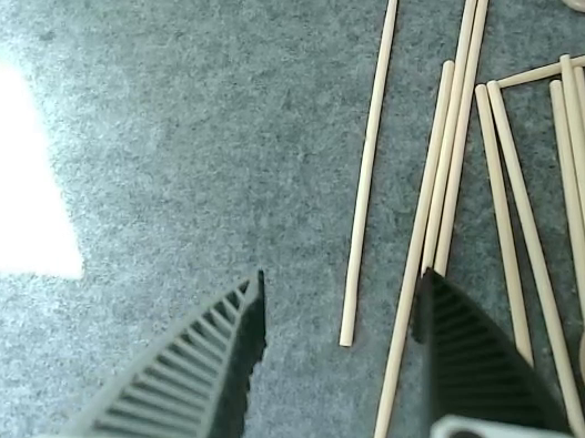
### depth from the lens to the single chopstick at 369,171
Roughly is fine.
about 25 cm

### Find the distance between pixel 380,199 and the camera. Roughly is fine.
about 25 cm

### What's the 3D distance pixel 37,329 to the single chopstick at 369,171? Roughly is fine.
about 19 cm

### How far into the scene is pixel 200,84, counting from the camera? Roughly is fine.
about 29 cm

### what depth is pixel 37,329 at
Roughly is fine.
about 27 cm

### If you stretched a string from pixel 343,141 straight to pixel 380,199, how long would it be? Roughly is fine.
about 4 cm

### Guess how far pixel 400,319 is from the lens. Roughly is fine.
about 23 cm

